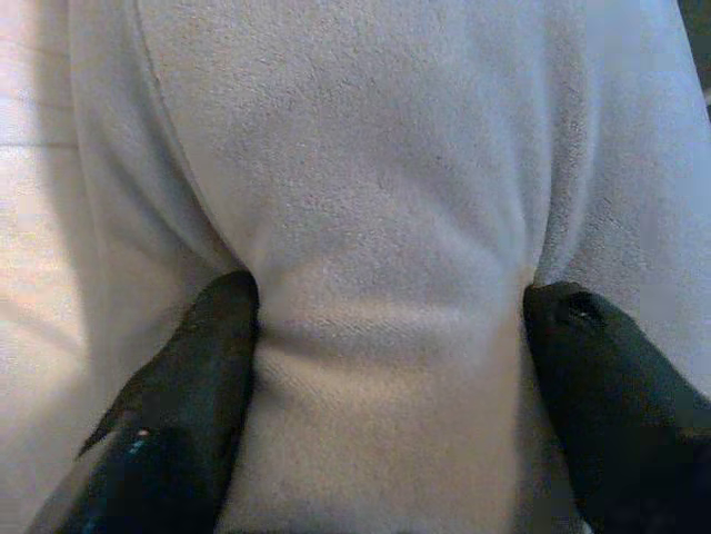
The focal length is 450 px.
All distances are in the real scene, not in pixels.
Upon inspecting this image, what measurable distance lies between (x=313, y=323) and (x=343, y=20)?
46 millimetres

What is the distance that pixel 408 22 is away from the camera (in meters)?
0.069

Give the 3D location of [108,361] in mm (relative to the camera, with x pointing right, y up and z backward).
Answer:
(-56, -20, -102)

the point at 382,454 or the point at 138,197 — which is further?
the point at 138,197

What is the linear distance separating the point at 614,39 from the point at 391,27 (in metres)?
0.055

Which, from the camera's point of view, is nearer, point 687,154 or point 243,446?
point 243,446

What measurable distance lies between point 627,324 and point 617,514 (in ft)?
0.093

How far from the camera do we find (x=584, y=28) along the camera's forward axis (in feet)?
0.290

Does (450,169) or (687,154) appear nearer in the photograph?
(450,169)

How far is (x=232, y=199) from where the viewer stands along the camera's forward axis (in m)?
0.078

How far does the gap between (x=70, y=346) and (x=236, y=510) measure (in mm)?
63

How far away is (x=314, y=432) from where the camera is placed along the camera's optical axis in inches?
2.66

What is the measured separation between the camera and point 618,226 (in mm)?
98

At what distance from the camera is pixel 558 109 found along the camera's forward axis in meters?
0.088

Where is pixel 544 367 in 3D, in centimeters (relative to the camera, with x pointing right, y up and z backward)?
(3.3, -1.8, -8.2)

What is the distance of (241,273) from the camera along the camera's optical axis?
0.086 m

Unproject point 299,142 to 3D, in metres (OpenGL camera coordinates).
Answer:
(-0.010, 0.020, -0.071)

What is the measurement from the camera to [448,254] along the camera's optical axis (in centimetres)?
7.4

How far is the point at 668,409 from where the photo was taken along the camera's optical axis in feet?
0.198
